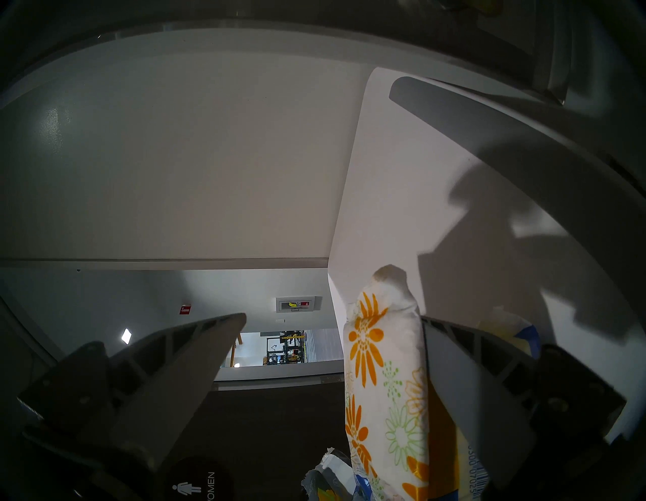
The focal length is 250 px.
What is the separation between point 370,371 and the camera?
0.374ft

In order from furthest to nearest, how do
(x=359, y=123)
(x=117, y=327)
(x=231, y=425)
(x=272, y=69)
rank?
1. (x=117, y=327)
2. (x=231, y=425)
3. (x=359, y=123)
4. (x=272, y=69)

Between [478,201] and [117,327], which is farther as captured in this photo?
[117,327]

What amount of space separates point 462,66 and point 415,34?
0.023 metres

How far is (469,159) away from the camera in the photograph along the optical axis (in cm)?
17.0

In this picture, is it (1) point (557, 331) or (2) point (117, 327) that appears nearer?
(1) point (557, 331)

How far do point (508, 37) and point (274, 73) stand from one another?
0.373 meters

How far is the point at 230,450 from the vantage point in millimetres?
936

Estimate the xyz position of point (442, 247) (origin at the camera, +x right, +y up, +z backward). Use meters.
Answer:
(0.104, 0.003, -0.207)

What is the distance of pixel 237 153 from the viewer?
1.433 ft

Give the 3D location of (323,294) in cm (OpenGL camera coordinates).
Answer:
(2.7, -61.1, -347.7)

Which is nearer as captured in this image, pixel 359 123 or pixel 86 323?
pixel 359 123

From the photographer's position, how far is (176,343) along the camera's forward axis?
77mm

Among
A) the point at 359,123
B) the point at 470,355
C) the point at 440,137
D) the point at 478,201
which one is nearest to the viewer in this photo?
the point at 470,355

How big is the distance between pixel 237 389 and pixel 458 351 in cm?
138.2

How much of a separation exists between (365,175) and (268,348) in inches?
188.18

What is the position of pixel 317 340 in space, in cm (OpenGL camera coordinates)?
(-9.6, -170.2, -463.9)

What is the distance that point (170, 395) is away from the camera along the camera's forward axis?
2.54 inches

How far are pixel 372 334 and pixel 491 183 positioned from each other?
0.423 ft

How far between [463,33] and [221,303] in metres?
3.610

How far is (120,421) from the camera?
0.149ft

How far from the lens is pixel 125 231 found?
20.02 inches

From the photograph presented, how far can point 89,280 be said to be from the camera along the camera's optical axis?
70.62 inches
